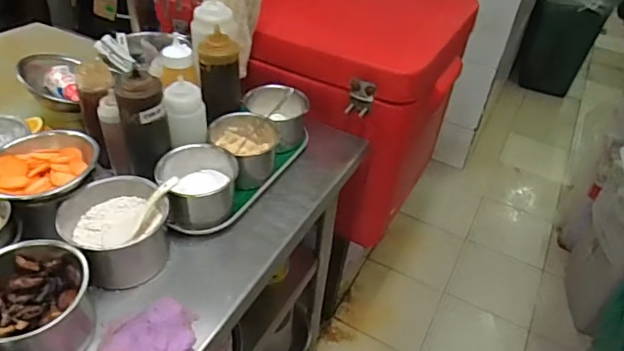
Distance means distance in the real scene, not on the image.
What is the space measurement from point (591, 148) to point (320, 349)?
1403 millimetres

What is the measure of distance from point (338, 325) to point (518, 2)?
1.28 m

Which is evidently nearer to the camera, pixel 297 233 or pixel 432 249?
pixel 297 233

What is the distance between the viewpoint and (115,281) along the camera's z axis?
67.3 centimetres

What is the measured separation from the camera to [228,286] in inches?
30.73

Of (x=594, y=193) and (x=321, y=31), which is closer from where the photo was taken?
(x=321, y=31)

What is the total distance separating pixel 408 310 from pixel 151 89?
1.30 meters

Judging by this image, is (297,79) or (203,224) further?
(297,79)

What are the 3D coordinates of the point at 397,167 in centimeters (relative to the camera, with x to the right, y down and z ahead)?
(20.7, -2.0, 120.6)

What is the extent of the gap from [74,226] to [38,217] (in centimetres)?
5.5

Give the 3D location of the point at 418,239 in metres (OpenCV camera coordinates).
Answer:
(0.397, 0.240, 1.857)

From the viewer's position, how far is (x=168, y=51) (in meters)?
0.80

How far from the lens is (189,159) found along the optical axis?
786mm

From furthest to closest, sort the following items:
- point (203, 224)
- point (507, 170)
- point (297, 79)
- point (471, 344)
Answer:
point (507, 170), point (471, 344), point (297, 79), point (203, 224)

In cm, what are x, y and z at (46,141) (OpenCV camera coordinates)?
(-39.4, -5.0, 73.9)

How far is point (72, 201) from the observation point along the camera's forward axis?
69.4 centimetres

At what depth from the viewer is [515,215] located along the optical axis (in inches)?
85.91

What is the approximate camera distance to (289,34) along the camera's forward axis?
111.3 cm

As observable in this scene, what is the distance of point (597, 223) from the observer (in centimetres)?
158.1

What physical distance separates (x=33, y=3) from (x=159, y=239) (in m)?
1.84

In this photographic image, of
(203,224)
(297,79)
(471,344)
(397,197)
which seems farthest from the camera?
(471,344)

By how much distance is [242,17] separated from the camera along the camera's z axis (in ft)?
3.07

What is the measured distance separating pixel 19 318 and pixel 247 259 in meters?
0.32
